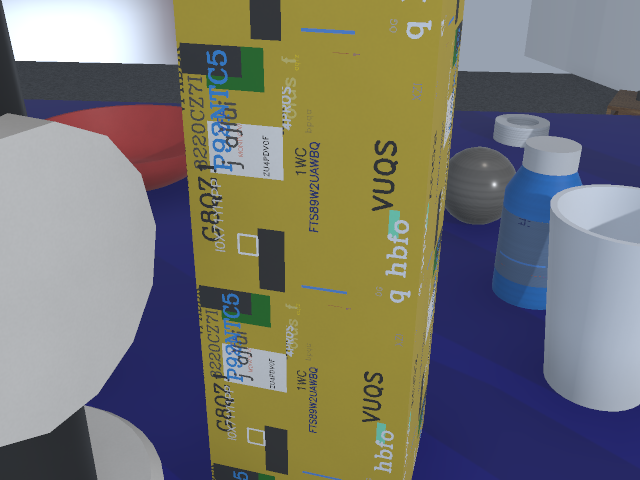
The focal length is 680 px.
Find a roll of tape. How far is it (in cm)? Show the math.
Pixel: (519, 133)
Endpoints: (494, 127), (548, 133)
Size in pixels = sqrt((548 - 494)**2 + (133 - 127)**2) = 54 px
Physical size ~ 5.2 cm
Depth = focal length * physical size / size in pixels = 680 * 5.2 / 54 = 65.5 cm
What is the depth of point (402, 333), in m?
0.208
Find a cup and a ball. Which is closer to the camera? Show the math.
Cup: pixel (594, 297), depth ~ 29.2 cm
Ball: pixel (477, 185), depth ~ 47.1 cm
Compare the depths: 29.2 < 47.1
Closer: cup
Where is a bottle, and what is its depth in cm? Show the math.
Pixel: (532, 219)
Endpoints: (509, 303), (557, 137)
Size in pixels = sqrt((557 - 509)**2 + (303 - 137)**2) = 173 px
Physical size ~ 9.9 cm
Depth = focal length * physical size / size in pixels = 680 * 9.9 / 173 = 38.9 cm
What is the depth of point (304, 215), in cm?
20.0
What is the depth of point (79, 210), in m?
0.171
